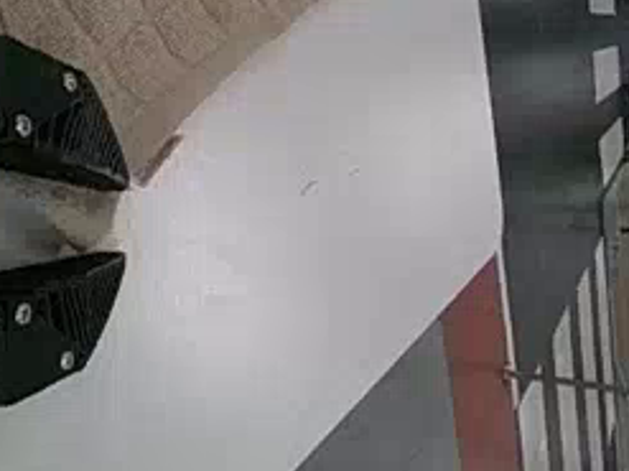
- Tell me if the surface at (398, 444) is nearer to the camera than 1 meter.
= No
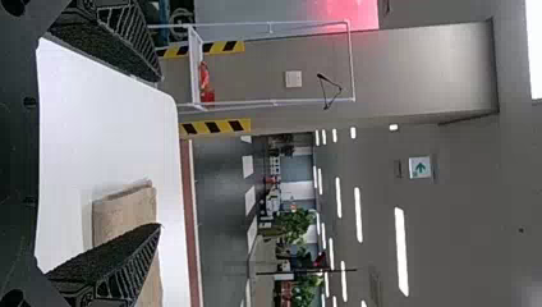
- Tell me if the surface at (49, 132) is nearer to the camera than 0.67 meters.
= Yes
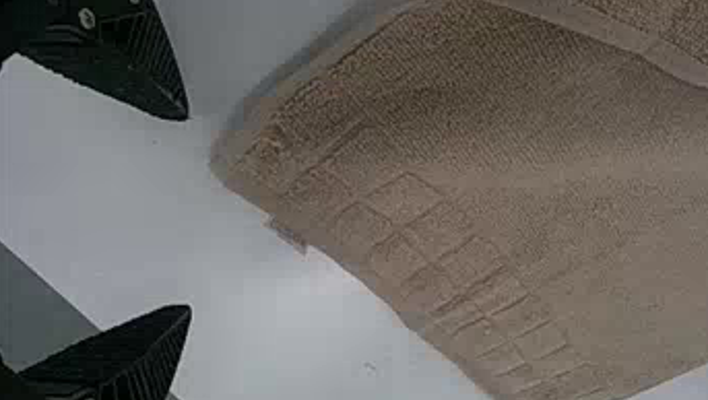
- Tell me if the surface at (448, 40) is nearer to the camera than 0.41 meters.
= Yes
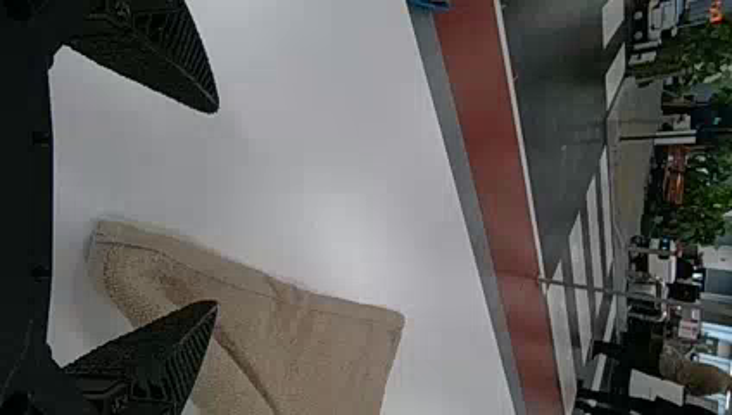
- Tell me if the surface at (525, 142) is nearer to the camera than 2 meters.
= No
